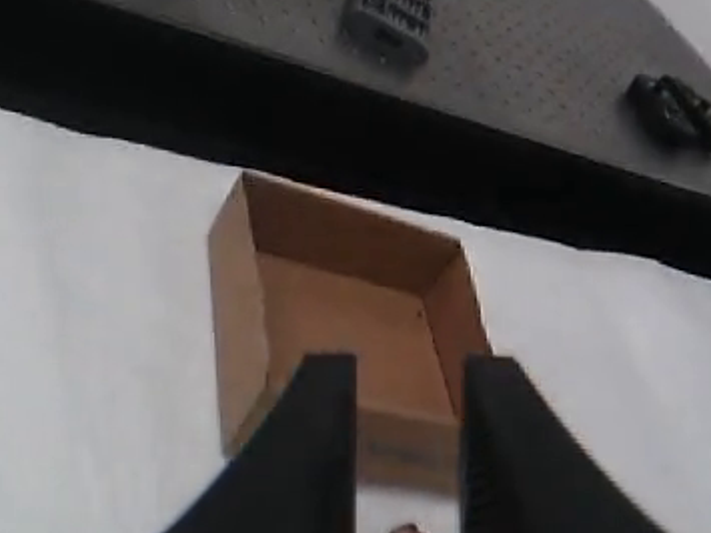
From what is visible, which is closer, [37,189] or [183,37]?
[37,189]

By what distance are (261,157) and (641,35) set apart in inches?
26.53

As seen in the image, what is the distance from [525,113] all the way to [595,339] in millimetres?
215

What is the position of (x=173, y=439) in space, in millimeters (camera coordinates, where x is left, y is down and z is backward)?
(82, 78, -467)

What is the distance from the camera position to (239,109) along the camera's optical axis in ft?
2.274

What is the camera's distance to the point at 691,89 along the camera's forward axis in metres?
1.128

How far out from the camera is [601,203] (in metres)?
0.863

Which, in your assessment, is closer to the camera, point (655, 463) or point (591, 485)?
point (591, 485)

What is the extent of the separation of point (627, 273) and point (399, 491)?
37.7cm

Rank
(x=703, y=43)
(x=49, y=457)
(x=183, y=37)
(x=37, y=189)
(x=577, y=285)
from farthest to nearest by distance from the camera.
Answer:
(x=703, y=43) → (x=577, y=285) → (x=183, y=37) → (x=37, y=189) → (x=49, y=457)

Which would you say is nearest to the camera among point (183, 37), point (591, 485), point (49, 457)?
point (591, 485)

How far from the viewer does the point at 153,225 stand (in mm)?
561

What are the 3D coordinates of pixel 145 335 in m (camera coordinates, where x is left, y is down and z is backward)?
(0.103, 0.033, -0.501)

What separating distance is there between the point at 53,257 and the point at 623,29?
86.8 centimetres

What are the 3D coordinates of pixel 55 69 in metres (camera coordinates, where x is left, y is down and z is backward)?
(0.191, -0.126, -0.631)

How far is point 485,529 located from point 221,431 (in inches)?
15.51

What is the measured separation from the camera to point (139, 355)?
19.33 inches

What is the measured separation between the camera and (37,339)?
1.536 ft

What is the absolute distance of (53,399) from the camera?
1.477ft

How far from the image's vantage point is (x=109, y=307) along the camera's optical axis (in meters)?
0.502

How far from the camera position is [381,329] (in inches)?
23.41

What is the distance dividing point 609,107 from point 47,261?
2.026 feet

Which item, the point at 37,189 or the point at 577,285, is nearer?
the point at 37,189
